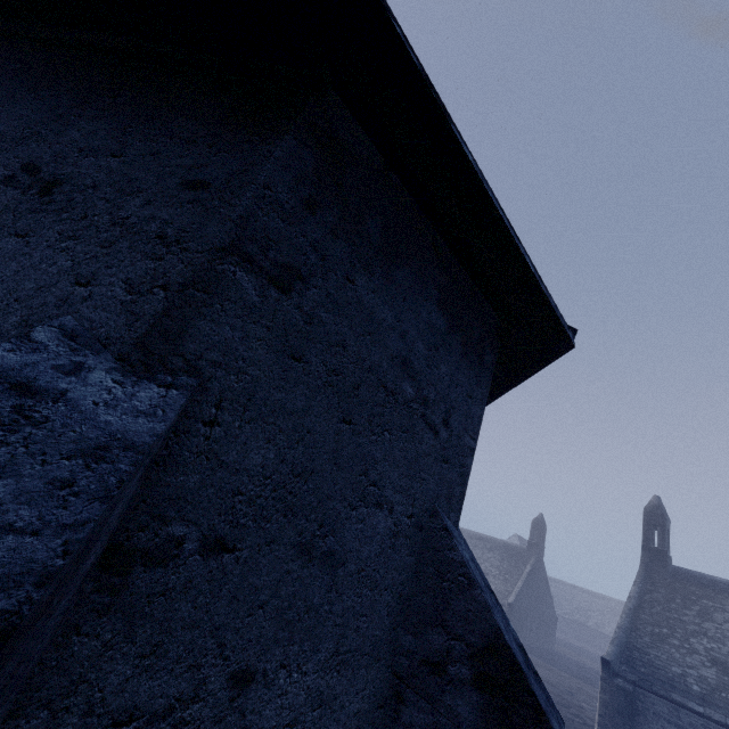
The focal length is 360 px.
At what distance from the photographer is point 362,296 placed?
2.64m

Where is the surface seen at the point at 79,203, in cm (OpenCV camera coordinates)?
(-163, -92, 208)

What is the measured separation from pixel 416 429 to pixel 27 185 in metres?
3.02

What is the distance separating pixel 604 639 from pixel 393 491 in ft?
285

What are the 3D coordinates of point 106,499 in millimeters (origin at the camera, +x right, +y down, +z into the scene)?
(-785, 411, 1109)

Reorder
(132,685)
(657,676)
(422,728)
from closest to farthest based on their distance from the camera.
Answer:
(132,685) → (422,728) → (657,676)

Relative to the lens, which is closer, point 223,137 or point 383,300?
point 223,137

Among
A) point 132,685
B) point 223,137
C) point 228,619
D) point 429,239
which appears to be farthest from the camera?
point 429,239

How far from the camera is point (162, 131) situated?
2.32m

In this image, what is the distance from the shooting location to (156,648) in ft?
5.34

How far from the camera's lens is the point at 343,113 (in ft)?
8.52

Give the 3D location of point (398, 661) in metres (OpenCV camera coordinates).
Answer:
(0.24, 2.16, 2.65)

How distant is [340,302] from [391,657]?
2592 mm

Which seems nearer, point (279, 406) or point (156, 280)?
point (156, 280)

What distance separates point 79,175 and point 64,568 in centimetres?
226

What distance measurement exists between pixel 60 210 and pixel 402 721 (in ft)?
12.8

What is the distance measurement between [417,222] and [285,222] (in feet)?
4.51

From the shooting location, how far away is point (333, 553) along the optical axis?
7.66 ft

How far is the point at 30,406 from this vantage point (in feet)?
4.09

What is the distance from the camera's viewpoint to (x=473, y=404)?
364 centimetres

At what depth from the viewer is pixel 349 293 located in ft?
8.36

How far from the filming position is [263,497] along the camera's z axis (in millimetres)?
2021

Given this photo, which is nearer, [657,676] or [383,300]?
[383,300]
